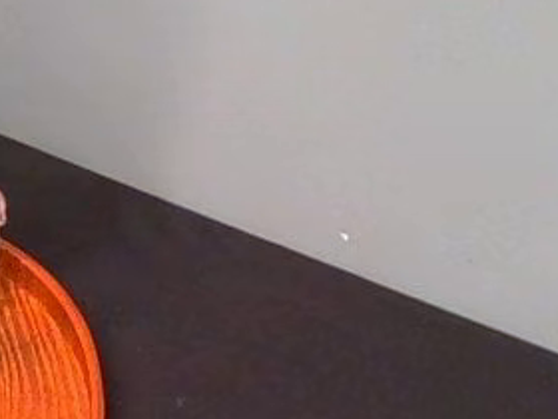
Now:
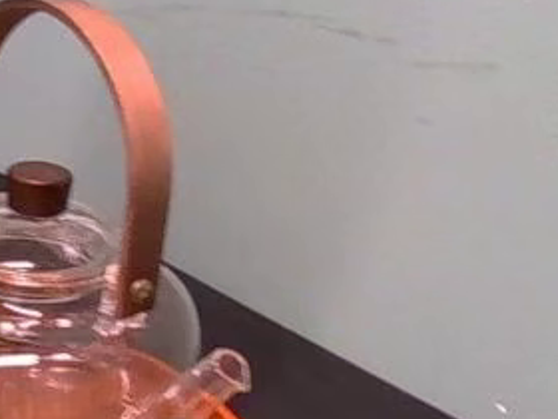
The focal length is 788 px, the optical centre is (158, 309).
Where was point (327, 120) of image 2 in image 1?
out of view
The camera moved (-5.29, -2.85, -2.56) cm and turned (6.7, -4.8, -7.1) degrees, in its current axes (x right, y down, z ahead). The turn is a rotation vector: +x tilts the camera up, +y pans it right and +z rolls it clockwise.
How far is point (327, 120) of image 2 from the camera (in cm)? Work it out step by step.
Same point in image 1: out of view, so can't triangulate
Estimated depth ≈ 44.8 cm
